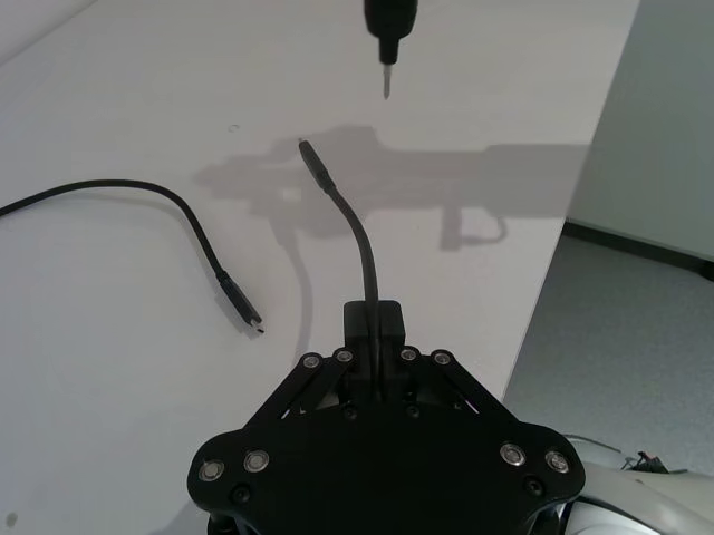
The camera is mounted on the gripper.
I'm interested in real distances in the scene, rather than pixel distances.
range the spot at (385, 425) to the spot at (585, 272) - 114 centimetres
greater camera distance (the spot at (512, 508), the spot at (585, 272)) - The spot at (585, 272)
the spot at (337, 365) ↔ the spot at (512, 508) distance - 7 centimetres
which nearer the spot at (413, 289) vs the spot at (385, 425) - The spot at (385, 425)
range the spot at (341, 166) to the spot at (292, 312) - 13 centimetres
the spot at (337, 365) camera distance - 14 centimetres
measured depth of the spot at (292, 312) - 25 centimetres
